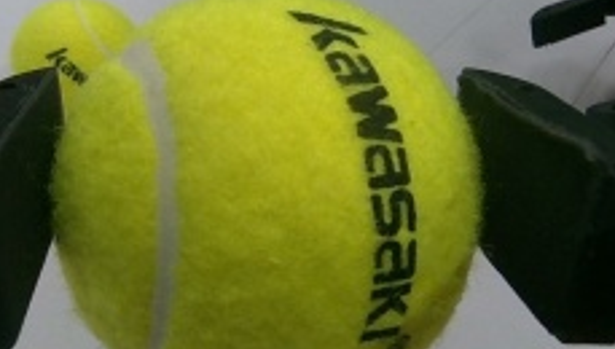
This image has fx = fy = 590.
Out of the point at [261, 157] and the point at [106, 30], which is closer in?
point at [261, 157]
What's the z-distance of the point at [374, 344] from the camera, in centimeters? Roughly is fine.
9
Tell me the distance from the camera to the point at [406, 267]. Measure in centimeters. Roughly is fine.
8
